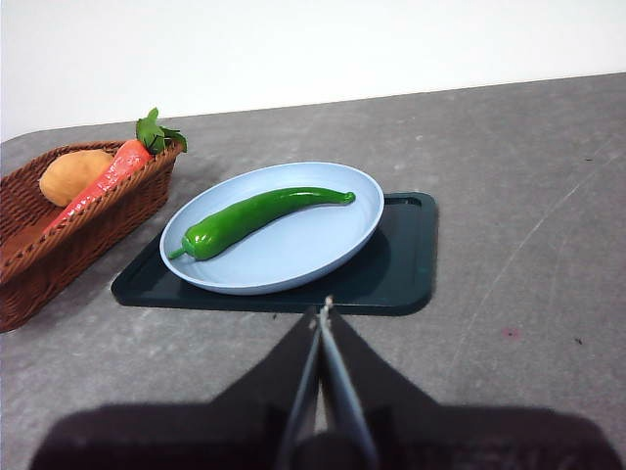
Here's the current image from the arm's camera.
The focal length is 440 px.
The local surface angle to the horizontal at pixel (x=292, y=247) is 1°.
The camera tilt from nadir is 58°.
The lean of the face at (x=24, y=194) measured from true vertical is 14°.
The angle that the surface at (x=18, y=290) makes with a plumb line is 23°.
